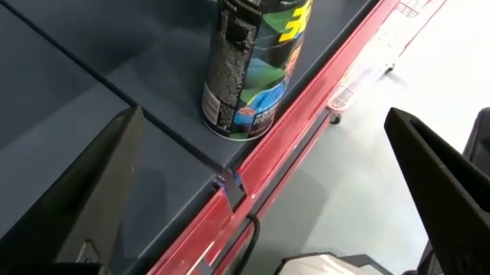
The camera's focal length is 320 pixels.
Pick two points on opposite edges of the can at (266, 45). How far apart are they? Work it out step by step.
True size ≈ 5.5 cm
Edges: (212, 37), (299, 51)
Apparent size = sqrt((299 - 212)^2 + (51 - 37)^2) = 88 px
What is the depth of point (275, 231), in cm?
117.5
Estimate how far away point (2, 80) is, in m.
0.267
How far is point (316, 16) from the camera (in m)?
0.374
